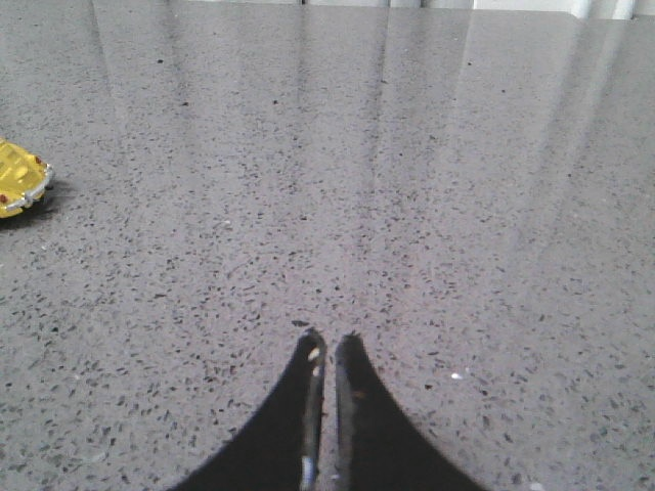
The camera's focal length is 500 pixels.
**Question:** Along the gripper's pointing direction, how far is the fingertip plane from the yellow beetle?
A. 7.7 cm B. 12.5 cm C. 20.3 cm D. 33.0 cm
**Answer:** B

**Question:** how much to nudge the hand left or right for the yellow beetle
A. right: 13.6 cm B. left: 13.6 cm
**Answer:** B

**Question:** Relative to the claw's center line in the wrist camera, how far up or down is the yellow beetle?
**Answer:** Up: 1.6 cm.

